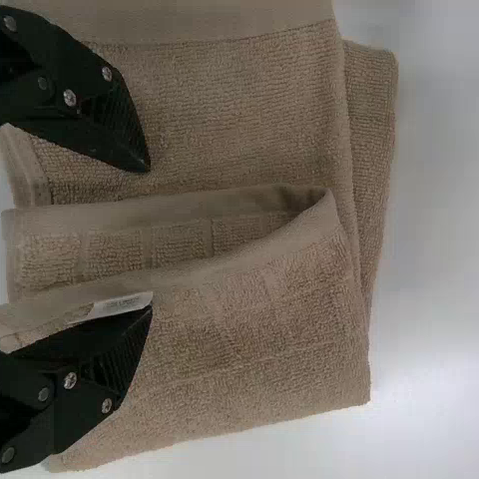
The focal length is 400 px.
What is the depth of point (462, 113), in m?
0.266
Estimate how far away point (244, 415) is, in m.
0.211
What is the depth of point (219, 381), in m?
0.206
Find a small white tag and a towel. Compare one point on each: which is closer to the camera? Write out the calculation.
Small white tag: at (130, 303), depth ≈ 15.9 cm
Towel: at (251, 227), depth ≈ 21.0 cm
Compare the depths: 15.9 < 21.0
Closer: small white tag
